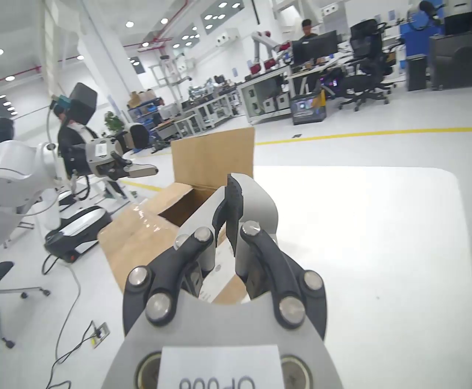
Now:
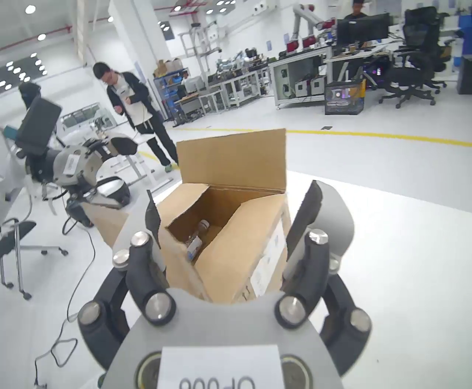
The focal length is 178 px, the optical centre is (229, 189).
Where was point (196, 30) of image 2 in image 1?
[165, 62]
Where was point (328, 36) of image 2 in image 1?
[285, 57]
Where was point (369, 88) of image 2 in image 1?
[328, 98]
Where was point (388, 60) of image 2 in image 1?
[341, 72]
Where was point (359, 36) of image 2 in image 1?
[313, 54]
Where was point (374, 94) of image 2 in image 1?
[334, 102]
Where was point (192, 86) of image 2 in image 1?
[167, 113]
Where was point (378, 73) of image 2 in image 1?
[334, 84]
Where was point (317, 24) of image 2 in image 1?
[275, 47]
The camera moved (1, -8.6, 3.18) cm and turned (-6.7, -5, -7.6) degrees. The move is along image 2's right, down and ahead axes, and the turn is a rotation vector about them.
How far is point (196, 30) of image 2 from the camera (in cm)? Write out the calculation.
In image 1: (165, 62)
Lens distortion: too large to triangulate
Depth ≈ 509.6 cm
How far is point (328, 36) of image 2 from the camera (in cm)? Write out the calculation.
In image 1: (285, 57)
Lens distortion: too large to triangulate
Depth ≈ 288.5 cm
